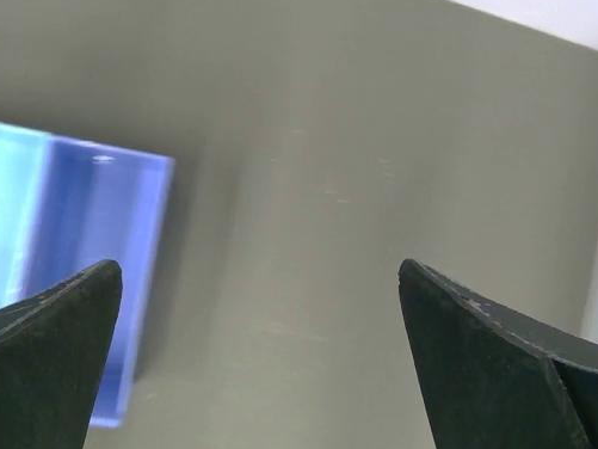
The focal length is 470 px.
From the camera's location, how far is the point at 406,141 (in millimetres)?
394

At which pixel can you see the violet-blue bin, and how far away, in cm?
(109, 203), 34.6 cm

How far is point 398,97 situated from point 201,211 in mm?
188

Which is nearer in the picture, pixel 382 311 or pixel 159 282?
pixel 159 282

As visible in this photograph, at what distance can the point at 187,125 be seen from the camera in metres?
0.360

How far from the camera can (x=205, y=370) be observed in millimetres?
363

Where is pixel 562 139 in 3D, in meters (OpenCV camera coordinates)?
(0.232, -0.076, 0.421)

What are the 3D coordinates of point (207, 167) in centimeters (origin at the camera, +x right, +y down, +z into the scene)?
(-7.2, -4.5, 36.3)

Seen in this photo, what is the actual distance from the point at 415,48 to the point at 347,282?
8.05 inches

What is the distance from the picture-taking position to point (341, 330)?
384 millimetres

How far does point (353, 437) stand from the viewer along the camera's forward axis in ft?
1.264

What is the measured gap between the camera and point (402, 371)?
39.3 cm

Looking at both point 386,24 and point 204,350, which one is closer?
point 204,350

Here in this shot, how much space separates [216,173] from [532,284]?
11.28 inches

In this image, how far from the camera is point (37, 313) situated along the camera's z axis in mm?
95

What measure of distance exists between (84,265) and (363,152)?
9.31 inches

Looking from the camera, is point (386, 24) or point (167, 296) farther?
point (386, 24)

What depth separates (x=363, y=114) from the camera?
1.268 ft
